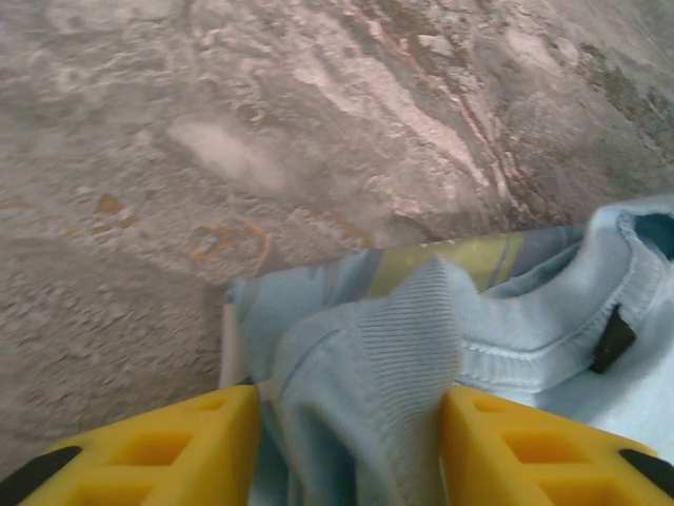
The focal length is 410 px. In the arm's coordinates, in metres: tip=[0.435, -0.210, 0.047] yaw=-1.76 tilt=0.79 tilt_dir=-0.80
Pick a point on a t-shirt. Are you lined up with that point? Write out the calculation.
T-shirt: pixel (369, 358)
Spot straight below the gripper: (348, 409)
Offset right in the picture ≈ -0.004 m
Offset up in the picture ≈ 0.012 m
Picture right, in the arm's axes = (cos(yaw), sin(yaw)) = (cos(-1.76), sin(-1.76)) = (-0.188, -0.982)
Picture up, in the arm's axes = (-sin(yaw), cos(yaw)) = (0.982, -0.188)
Move = offset right · picture right + offset up · picture up = -0.004 · (-0.188, -0.982) + 0.012 · (0.982, -0.188) = (0.013, 0.002) m
Goal = tip + move = (0.435, -0.210) + (0.013, 0.002) = (0.448, -0.208) m
Distance to move = √(0.013² + 0.002²) = 0.013 m
Lined up (within 0.02 m)? 0.013 < 0.02, so yes
